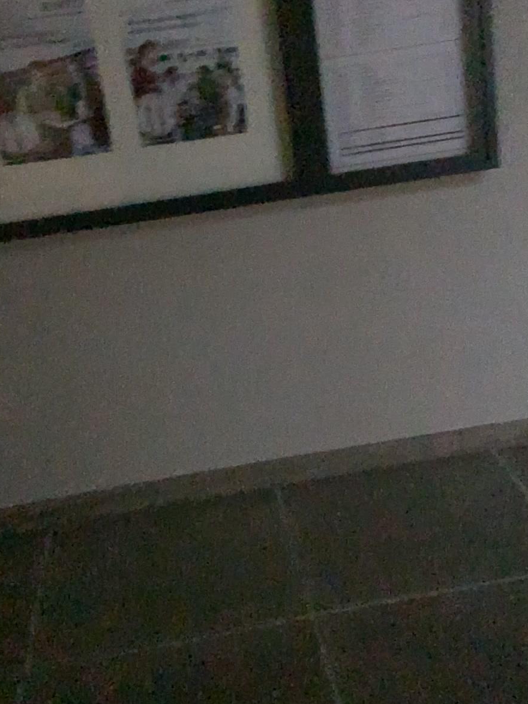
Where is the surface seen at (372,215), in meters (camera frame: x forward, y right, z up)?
(2.74, 0.31, 0.40)

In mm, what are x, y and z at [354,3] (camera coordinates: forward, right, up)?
(2521, 245, 946)

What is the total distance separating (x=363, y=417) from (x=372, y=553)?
52 centimetres

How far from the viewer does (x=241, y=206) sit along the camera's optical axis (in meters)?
2.68

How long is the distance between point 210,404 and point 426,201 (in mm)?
873

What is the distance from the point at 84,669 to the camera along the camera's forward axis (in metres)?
2.24

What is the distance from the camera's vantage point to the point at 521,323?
291 centimetres

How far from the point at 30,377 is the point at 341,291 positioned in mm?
931

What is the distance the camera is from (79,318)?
2733 millimetres

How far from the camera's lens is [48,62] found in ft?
8.11

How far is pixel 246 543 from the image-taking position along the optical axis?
2651 millimetres

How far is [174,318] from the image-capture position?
2769 millimetres

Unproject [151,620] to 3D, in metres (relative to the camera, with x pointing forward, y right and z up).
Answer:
(2.38, -0.27, -0.65)

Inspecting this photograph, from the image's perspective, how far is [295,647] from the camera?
2235mm

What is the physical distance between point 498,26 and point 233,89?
30.1 inches

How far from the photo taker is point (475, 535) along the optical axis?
100 inches
